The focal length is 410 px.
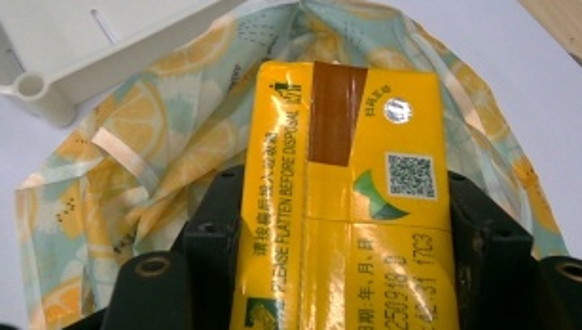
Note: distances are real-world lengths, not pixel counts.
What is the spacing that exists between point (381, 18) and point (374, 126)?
13.9 centimetres

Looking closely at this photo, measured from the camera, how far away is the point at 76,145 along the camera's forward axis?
21.2 cm

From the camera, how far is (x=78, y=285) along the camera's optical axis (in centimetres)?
20.7

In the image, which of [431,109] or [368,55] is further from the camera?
[368,55]

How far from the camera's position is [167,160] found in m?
0.181

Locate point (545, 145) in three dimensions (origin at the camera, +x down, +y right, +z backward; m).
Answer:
(-0.013, 0.167, -0.266)

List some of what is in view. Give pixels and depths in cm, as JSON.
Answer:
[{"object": "yellow carton", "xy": [347, 222], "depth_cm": 8.0}]

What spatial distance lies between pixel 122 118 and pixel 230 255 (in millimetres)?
120

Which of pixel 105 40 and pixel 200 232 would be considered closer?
pixel 200 232

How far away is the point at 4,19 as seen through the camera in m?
0.256

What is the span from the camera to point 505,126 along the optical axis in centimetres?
22.9

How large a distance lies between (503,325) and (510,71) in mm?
256

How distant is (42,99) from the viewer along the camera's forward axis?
207mm

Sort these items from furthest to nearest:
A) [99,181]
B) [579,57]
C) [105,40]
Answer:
1. [579,57]
2. [105,40]
3. [99,181]

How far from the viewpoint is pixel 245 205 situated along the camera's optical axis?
3.23 inches

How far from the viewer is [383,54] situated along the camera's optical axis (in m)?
0.207

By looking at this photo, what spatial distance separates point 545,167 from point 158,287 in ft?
0.887

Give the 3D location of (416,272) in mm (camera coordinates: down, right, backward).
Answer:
(20, 23, -76)
